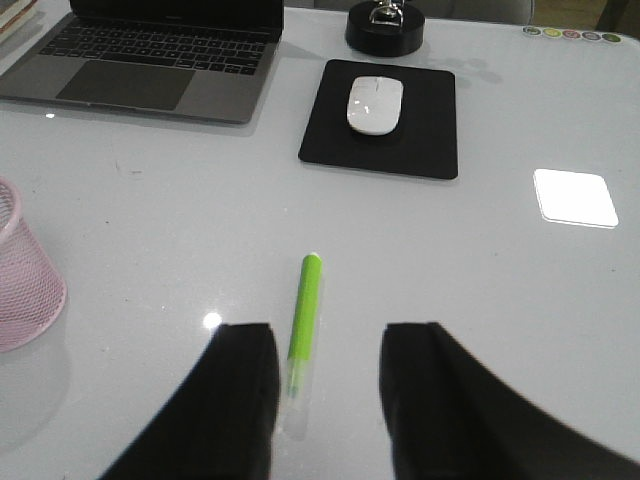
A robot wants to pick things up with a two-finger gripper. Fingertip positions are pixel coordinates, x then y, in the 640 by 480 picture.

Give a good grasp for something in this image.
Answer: [[339, 108], [408, 116]]

